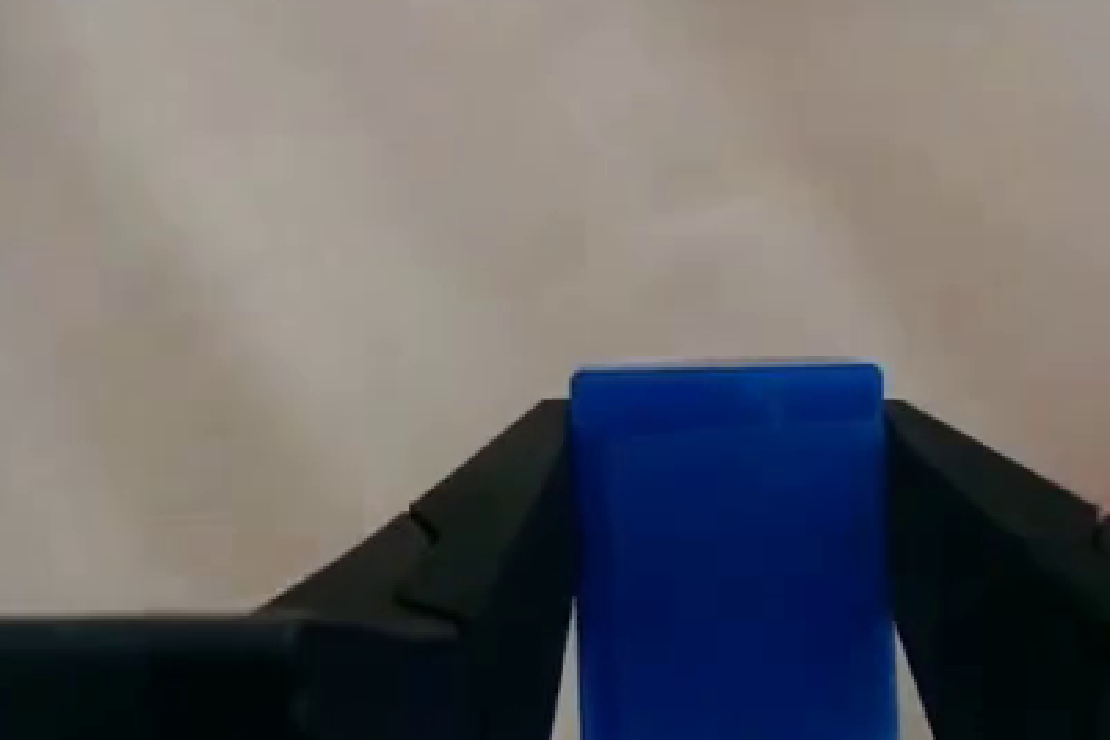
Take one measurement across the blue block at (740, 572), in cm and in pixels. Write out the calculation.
Actual size ≈ 3.1 cm
Edge pixels: (584, 579), (885, 566)
Size in pixels = √((885 - 584)² + (579 - 566)²) = 301 px
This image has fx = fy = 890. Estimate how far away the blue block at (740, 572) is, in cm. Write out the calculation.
Depth = focal length × actual size / size in pixels = 890 × 3.1 / 301 = 9.2 cm
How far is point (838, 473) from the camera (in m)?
0.093
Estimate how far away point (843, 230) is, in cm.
24.9
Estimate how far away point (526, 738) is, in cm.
7.5
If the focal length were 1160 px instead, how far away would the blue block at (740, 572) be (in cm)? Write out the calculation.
Depth = focal length × actual size / size in pixels = 1160 × 3.1 / 301 = 11.9 cm
